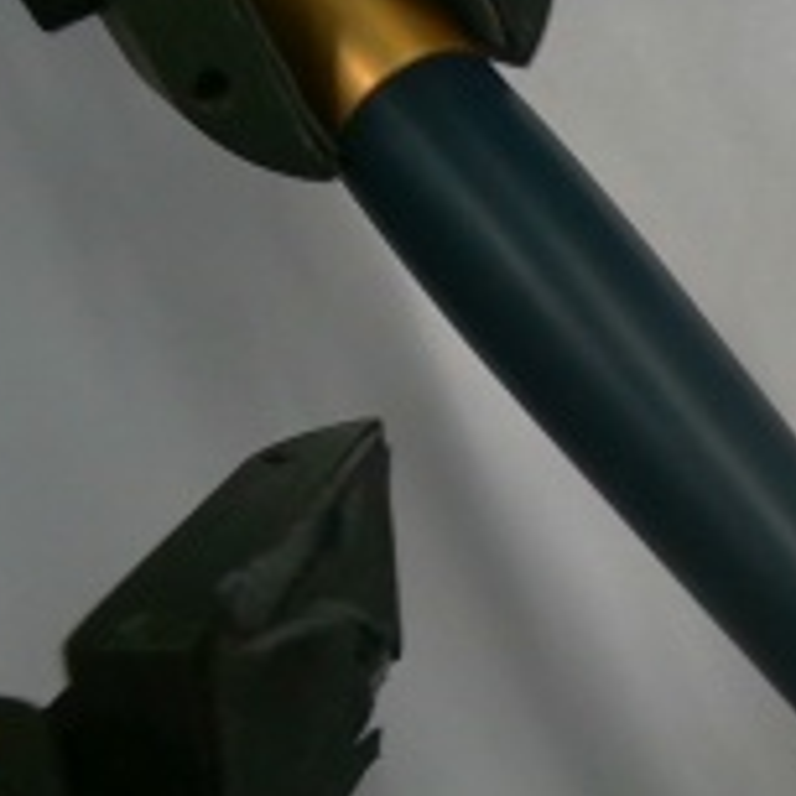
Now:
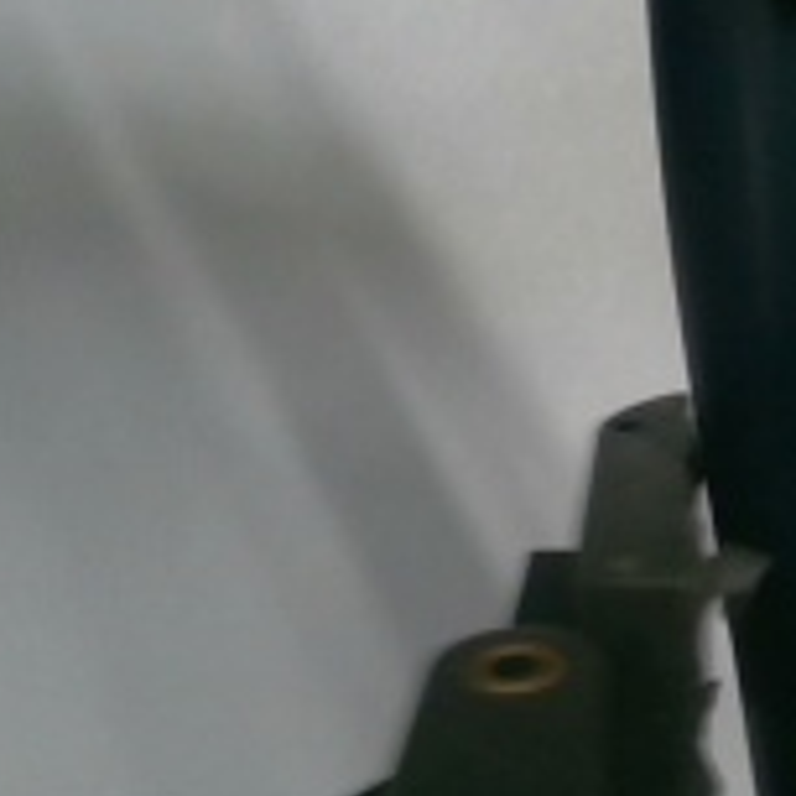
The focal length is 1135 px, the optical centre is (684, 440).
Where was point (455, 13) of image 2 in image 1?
out of view
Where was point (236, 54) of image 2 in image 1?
out of view
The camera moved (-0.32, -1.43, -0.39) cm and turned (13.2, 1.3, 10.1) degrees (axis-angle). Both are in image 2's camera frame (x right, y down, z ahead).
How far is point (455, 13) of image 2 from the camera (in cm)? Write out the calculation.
Match in image 1: out of view, so can't triangulate
Depth ≈ 24.8 cm
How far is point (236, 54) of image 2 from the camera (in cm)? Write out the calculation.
Match in image 1: out of view, so can't triangulate
Depth ≈ 24.2 cm
